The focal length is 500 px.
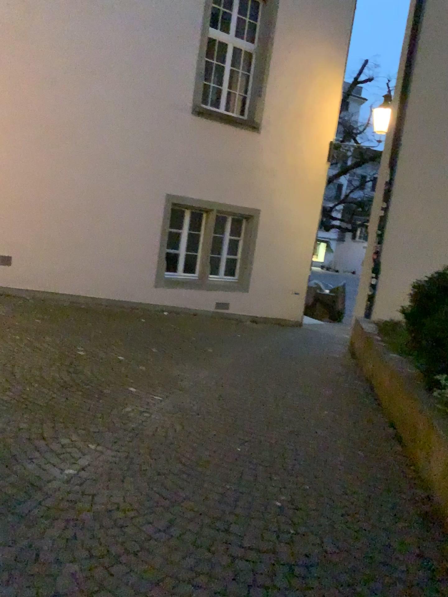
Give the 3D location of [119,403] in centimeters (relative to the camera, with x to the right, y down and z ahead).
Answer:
(-87, 93, 412)

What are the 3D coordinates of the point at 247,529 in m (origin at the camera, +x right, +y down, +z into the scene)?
(0.12, 1.20, 2.51)

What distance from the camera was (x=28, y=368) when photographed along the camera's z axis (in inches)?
174

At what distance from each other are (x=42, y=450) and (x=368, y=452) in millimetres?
2330

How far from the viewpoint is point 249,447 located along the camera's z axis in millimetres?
3549

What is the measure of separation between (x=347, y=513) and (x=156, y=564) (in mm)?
1167

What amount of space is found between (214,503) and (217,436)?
1.00 metres

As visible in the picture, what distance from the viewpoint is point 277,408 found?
4555 mm

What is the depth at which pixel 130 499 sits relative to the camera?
2.68 m

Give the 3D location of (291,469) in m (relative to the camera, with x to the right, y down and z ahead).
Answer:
(0.45, 1.17, 3.27)

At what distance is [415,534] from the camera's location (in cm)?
264

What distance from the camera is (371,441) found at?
3994mm

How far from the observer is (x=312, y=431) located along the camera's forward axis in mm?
4027

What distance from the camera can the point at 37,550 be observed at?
2.18m

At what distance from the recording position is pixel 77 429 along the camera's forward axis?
349 cm
